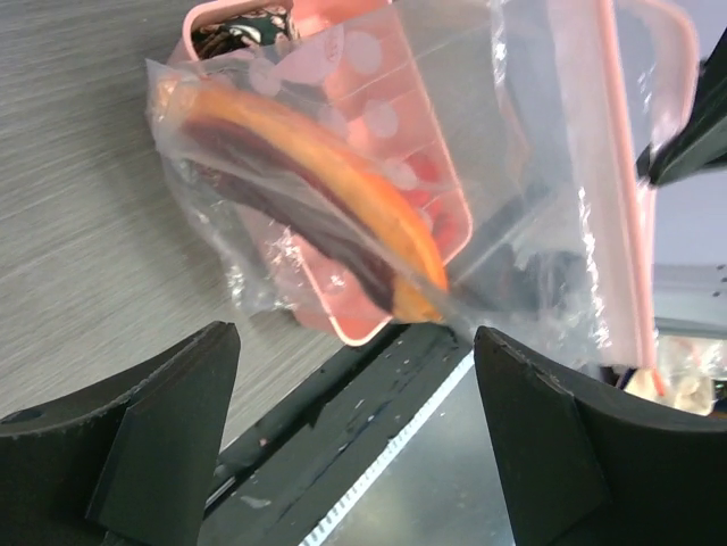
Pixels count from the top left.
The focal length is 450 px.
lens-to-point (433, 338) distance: 0.613m
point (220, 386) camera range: 0.129m
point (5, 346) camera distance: 0.311m
